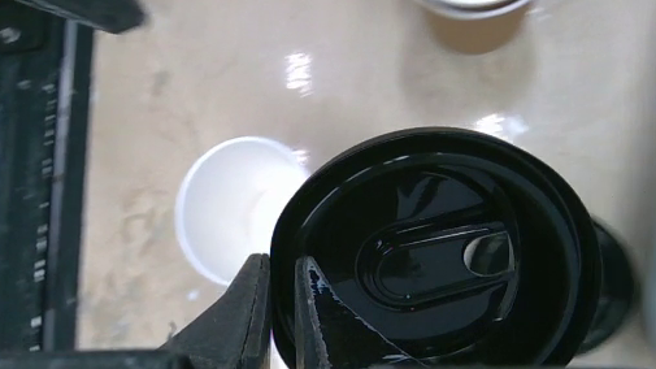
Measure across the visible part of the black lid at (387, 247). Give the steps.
Real size ~ 8.5 cm
Endpoints: (272, 250), (597, 244)
Size in pixels = sqrt((597 - 272)**2 + (250 - 244)**2) = 325 px
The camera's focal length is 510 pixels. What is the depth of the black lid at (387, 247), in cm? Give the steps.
Depth = focal length * real size / size in pixels = 510 * 8.5 / 325 = 13.3 cm
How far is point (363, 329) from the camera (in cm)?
9.0
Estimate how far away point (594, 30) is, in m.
0.340
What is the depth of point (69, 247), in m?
0.446
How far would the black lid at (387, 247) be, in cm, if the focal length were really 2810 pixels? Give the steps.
Depth = focal length * real size / size in pixels = 2810 * 8.5 / 325 = 73.5 cm
